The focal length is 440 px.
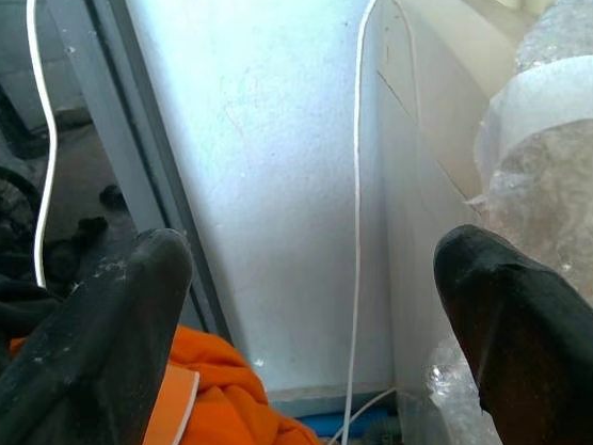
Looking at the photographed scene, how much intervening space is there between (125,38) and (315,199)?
363 mm

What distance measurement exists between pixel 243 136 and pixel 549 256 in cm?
58.3

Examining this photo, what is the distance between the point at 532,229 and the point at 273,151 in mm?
570

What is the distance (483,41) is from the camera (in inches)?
8.81

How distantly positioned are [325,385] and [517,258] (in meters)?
0.93

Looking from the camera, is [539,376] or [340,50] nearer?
[539,376]

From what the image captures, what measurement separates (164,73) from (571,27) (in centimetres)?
57.4

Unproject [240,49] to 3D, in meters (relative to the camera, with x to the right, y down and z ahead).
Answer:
(-0.079, -0.242, 0.612)

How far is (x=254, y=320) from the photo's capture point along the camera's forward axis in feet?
2.85

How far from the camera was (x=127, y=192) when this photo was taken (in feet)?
2.14

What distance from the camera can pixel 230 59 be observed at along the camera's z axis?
61.9 centimetres

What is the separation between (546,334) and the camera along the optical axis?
0.207ft

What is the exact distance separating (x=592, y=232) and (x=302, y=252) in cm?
66.2

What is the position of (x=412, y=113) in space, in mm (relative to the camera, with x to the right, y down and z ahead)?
(108, -101, 409)

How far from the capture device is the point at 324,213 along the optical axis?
2.425 ft

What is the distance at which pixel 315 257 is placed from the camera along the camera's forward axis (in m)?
0.79

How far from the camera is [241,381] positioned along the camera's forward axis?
25.8 cm

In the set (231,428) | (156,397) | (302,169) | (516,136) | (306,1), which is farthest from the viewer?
(302,169)

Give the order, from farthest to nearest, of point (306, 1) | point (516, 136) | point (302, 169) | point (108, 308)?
1. point (302, 169)
2. point (306, 1)
3. point (516, 136)
4. point (108, 308)

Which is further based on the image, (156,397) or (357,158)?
(357,158)

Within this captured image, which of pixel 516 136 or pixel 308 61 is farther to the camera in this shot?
pixel 308 61

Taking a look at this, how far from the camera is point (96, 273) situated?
7.2cm

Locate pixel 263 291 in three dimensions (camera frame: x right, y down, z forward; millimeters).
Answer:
(-62, 134, 832)
